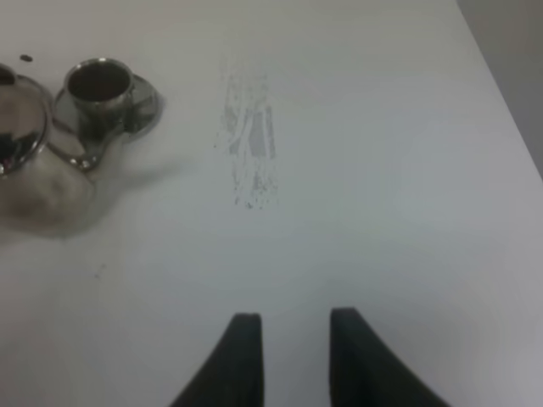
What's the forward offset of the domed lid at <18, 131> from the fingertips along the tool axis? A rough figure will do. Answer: 0.23 metres
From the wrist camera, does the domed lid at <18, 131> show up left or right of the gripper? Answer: Left
